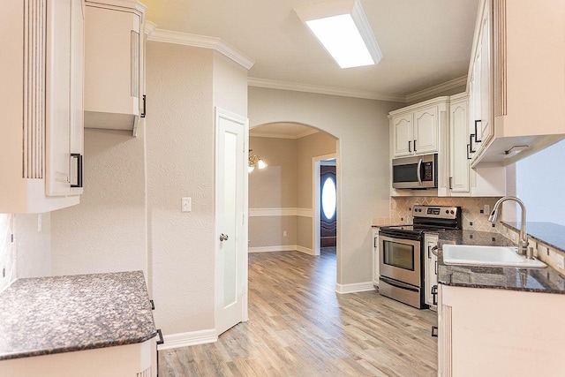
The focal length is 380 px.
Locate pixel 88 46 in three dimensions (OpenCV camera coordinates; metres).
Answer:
(-0.94, -0.69, 1.85)

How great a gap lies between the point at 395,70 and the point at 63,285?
3.61 meters

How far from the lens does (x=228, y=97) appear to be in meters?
3.53

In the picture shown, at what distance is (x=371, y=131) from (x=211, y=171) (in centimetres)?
255

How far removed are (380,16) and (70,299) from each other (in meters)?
2.69

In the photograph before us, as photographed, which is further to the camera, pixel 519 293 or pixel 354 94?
pixel 354 94

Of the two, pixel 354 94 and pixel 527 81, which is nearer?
pixel 527 81

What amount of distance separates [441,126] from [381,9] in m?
1.96

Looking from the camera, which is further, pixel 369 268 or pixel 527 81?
pixel 369 268

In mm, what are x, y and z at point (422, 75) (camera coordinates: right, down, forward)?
(1564, -1263, 4262)

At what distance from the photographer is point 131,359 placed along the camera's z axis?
1182 mm

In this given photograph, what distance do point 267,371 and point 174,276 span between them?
3.53 ft

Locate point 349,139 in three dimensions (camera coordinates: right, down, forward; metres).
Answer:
(0.86, -0.64, 4.93)

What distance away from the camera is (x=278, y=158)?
8680 millimetres

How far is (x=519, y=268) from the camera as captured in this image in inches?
85.0

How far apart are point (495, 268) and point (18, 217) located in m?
2.53

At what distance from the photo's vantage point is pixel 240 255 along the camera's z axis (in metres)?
3.73

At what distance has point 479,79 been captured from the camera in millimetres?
2549

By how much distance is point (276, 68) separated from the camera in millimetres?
3961

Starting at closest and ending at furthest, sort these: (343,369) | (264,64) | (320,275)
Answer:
(343,369)
(264,64)
(320,275)

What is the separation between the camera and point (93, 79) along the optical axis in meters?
1.84

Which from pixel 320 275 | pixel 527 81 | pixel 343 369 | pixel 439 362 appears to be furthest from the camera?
pixel 320 275

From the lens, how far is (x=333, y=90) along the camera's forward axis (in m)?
4.75
